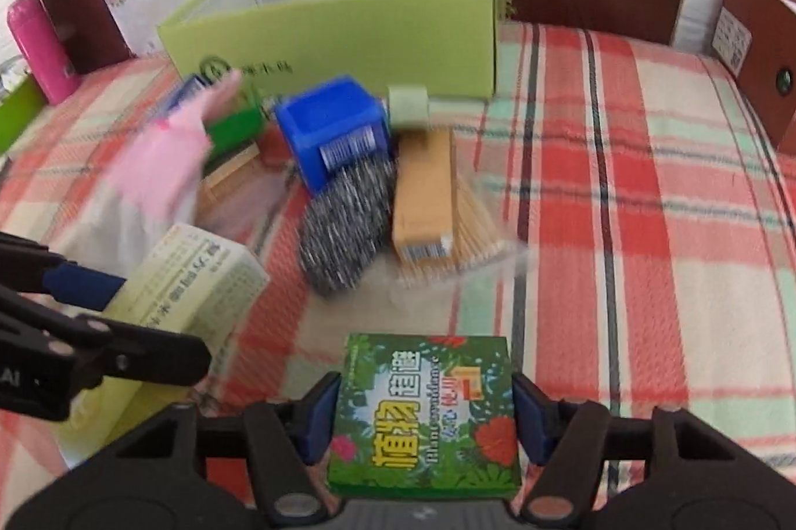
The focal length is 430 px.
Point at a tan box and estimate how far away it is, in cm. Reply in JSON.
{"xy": [423, 208], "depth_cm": 21.7}
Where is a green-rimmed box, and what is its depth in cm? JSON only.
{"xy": [384, 11], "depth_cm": 24.1}
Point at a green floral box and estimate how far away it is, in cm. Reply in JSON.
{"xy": [423, 417], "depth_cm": 11.9}
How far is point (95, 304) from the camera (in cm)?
16.1
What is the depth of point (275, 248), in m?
0.246
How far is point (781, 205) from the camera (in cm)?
23.0
